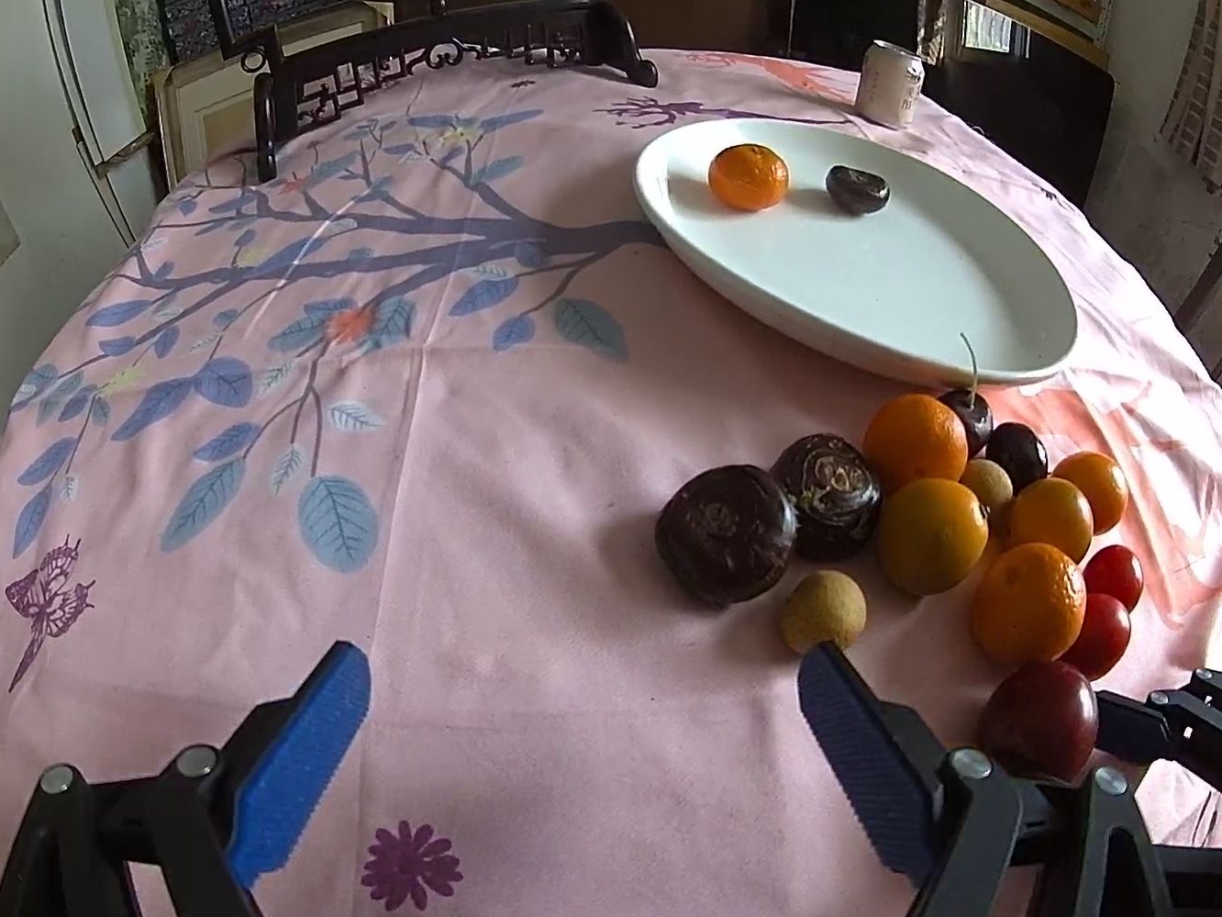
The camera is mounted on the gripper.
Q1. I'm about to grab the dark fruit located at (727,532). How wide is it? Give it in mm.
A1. About 39 mm.

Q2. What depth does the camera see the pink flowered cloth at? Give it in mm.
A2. About 210 mm.

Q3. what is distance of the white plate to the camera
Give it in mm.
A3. About 239 mm.

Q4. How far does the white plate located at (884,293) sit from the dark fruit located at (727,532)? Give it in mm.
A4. About 179 mm.

